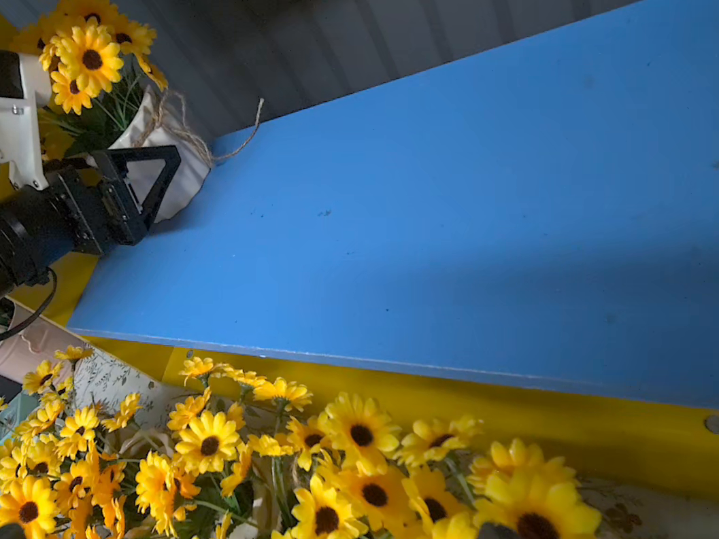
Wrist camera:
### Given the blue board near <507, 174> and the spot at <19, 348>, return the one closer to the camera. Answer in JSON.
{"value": "blue board near <507, 174>"}

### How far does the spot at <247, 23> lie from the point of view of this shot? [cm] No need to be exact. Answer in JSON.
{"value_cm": 52}

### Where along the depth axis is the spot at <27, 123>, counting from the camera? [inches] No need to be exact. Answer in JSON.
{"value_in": 11}

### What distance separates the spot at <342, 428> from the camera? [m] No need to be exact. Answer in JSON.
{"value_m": 0.22}

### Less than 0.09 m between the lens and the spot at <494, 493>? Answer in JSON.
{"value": false}

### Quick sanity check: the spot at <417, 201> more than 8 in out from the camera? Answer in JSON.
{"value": true}

